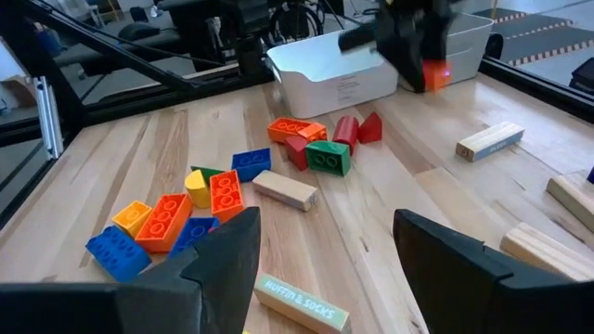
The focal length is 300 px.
### From the viewpoint of someone facing the lens, which side is the orange brick near column 225, row 198 on when compared to the red block near column 347, row 128, left or right?
right

### If you cut out the red block near column 347, row 128 and the orange brick near column 225, row 198 and pasted them in a row keeping their left-to-right order, which would be leftmost, the orange brick near column 225, row 198 or the red block near column 347, row 128?
the orange brick

